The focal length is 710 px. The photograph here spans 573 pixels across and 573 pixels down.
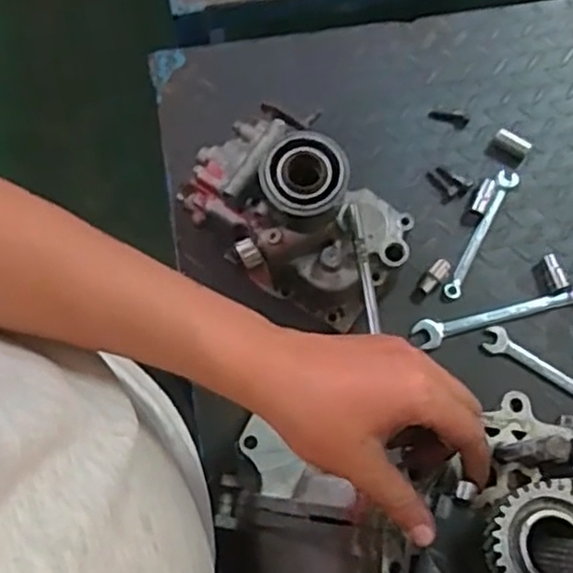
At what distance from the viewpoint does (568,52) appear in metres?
0.812

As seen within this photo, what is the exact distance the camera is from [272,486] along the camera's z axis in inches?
23.13

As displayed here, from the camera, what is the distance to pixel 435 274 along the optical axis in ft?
2.414

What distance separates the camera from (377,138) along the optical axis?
0.791 metres

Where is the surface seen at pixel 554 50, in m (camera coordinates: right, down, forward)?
(0.301, -0.265, 0.812)

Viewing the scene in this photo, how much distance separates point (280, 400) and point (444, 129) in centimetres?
51.7

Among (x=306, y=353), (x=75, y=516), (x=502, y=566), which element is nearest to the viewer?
(x=75, y=516)

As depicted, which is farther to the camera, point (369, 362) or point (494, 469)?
point (494, 469)

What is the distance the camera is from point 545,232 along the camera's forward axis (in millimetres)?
762

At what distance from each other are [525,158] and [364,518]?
0.468 meters

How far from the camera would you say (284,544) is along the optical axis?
56.1cm

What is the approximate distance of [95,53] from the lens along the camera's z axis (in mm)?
1635

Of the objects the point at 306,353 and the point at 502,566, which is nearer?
the point at 502,566

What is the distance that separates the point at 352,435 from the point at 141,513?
0.112m

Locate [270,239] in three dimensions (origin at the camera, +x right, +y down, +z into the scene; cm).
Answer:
(-1.4, -4.1, 64.1)

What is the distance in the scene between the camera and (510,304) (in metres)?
0.742

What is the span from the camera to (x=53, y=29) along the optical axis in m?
1.655

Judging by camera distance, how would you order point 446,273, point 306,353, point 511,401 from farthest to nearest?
point 446,273 > point 511,401 > point 306,353

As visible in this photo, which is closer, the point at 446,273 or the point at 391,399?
the point at 391,399

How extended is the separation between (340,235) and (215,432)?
0.231 m

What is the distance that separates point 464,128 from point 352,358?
495 mm

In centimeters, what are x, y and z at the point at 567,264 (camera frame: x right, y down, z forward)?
(30.0, -2.3, 75.5)

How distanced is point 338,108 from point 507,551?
56.5 centimetres
